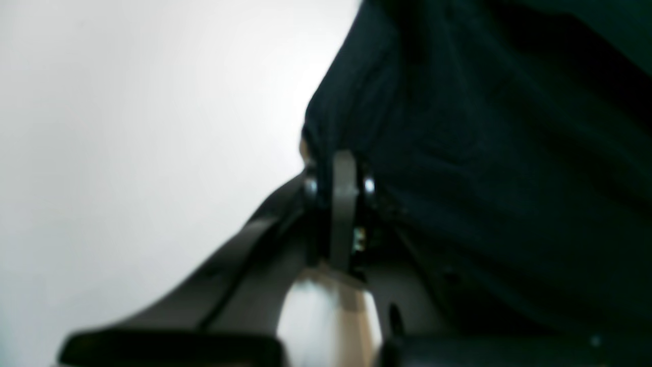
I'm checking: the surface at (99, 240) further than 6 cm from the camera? Yes.
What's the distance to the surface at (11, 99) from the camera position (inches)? Around 5.6 in.
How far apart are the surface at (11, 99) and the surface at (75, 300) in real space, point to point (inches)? Around 4.4 in.
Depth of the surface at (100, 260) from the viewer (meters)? Around 0.131 m.
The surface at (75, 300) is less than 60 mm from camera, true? No.
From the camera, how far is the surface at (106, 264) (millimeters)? Around 131 mm.
